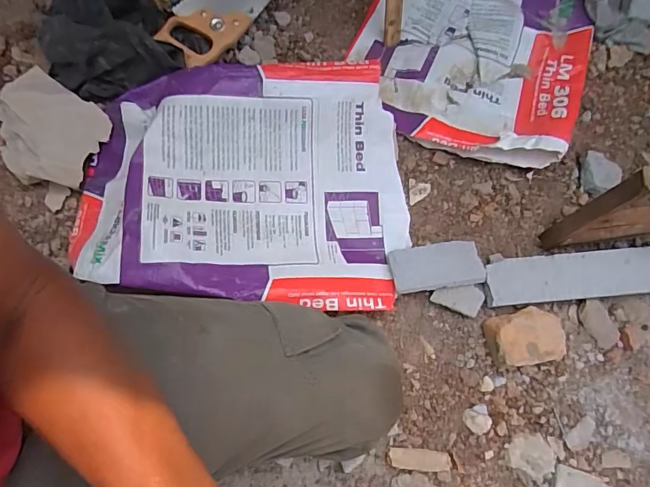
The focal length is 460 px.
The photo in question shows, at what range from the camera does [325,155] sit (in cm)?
76.7

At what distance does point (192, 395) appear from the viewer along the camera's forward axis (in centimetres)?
42.7

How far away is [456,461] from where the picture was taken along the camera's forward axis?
0.706 metres

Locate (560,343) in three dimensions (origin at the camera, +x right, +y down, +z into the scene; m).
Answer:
(0.366, 0.155, 0.711)

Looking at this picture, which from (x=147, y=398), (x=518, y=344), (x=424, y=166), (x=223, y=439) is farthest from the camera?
(x=424, y=166)

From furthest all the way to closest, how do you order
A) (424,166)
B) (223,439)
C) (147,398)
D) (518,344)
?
1. (424,166)
2. (518,344)
3. (223,439)
4. (147,398)

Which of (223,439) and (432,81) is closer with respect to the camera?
(223,439)

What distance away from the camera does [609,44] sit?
2.876ft

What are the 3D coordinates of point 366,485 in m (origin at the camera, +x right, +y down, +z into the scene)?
(0.063, 0.366, 0.694)

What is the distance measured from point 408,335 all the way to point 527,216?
301 mm

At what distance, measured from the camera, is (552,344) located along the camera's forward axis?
70.1 cm

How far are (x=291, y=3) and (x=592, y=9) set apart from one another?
1.853 ft

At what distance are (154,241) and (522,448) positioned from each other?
0.640 metres

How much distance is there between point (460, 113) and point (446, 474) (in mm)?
604

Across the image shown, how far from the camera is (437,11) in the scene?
34.17 inches

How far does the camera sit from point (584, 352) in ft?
2.455

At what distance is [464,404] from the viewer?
727 millimetres

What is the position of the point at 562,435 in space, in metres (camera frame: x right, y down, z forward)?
(0.373, 0.302, 0.721)

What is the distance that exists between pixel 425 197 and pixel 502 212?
0.443 ft

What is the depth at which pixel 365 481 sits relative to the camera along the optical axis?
69.4 cm

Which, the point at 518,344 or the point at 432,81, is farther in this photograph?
the point at 432,81

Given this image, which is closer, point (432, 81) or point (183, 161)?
point (183, 161)

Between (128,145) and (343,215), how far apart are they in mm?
381
